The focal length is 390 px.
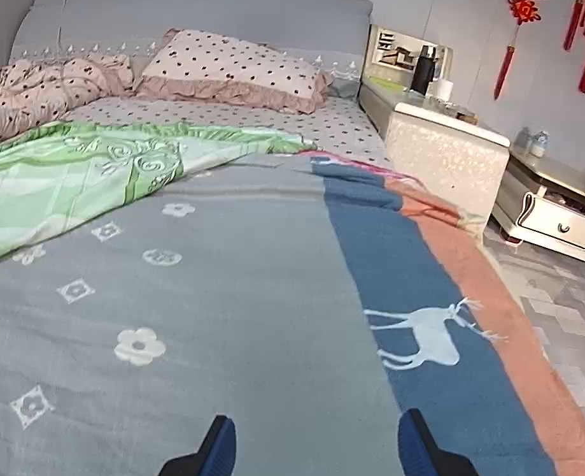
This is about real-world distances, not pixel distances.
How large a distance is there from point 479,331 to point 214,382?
0.28m

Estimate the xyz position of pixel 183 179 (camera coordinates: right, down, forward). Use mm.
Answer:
(-185, -106, 654)

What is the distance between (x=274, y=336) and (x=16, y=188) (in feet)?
1.74

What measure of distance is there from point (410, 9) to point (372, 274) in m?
2.15

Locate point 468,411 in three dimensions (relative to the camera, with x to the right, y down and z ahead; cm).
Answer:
(15.3, 14.4, 28.8)

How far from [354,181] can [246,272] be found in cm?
33.6

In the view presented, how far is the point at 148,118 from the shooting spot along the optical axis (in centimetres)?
118.8

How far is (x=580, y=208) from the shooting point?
1858 millimetres

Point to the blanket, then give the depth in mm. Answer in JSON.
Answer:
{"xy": [163, 338], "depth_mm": 336}

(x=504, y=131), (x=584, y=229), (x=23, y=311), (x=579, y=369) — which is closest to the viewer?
(x=23, y=311)

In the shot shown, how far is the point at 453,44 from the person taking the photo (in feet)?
6.70

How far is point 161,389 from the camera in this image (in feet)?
0.94

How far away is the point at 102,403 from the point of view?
0.26 meters

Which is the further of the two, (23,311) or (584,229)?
(584,229)

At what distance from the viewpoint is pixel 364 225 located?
0.57m

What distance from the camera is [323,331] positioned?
0.37 meters

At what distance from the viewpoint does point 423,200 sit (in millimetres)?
652

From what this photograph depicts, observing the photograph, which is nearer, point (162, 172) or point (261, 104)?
point (162, 172)
